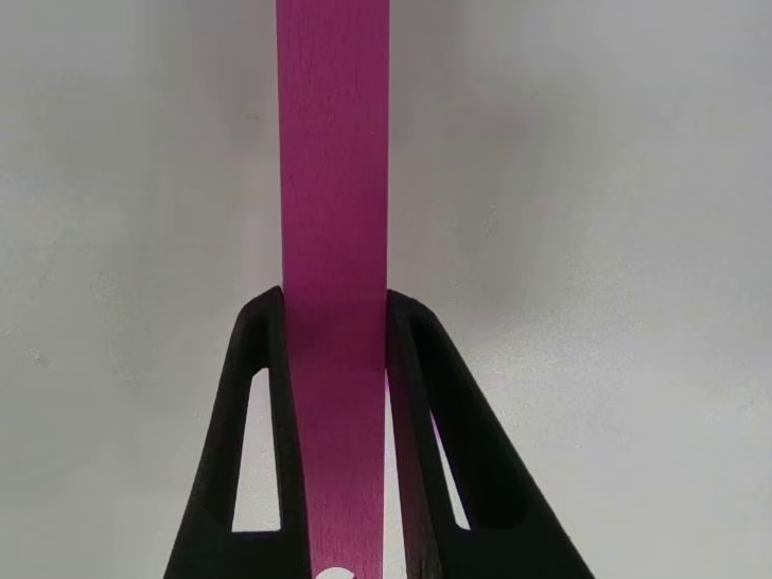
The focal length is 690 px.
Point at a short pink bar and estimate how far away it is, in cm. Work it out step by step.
Location: (333, 284)
Endpoints: (282, 295), (387, 295)
Size in pixels = 387 - 282 = 105 px
Actual size ≈ 1.8 cm
Depth = focal length × actual size / size in pixels = 690 × 1.8 / 105 = 11.8 cm
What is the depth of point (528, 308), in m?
0.154
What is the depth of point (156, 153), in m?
0.139
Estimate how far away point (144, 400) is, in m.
0.161
